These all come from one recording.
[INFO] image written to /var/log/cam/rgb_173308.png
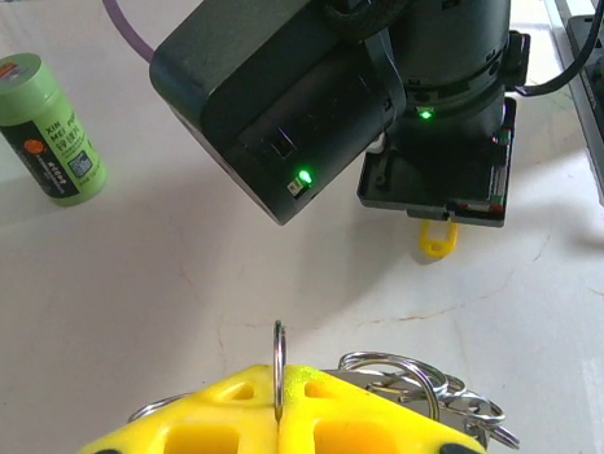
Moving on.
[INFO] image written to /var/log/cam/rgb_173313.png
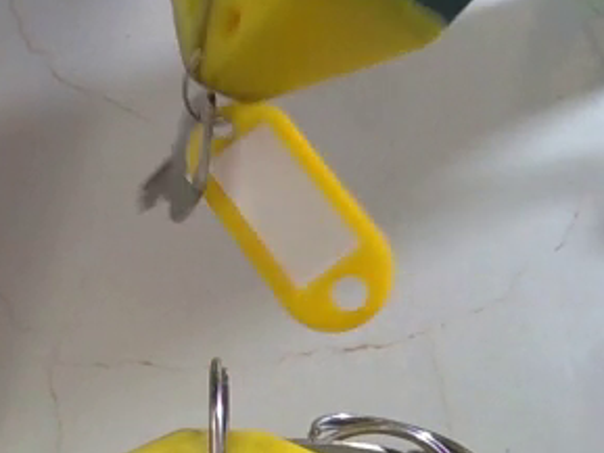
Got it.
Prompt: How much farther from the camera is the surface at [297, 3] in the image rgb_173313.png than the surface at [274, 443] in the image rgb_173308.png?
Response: 6.0 cm

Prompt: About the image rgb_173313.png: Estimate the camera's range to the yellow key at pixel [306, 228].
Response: 15.0 cm

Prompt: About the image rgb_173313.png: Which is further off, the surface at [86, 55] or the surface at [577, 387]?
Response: The surface at [86, 55]

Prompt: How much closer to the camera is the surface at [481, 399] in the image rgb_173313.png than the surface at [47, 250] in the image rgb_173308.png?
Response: 7.6 cm

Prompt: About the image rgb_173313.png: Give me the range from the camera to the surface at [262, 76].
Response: 14.5 cm

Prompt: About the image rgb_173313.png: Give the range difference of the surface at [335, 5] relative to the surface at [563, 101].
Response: -23.8 cm

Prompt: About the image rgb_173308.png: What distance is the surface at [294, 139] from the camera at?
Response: 15.1 cm

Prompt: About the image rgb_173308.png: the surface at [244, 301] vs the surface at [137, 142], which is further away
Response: The surface at [137, 142]

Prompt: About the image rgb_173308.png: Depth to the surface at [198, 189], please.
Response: 38.1 cm

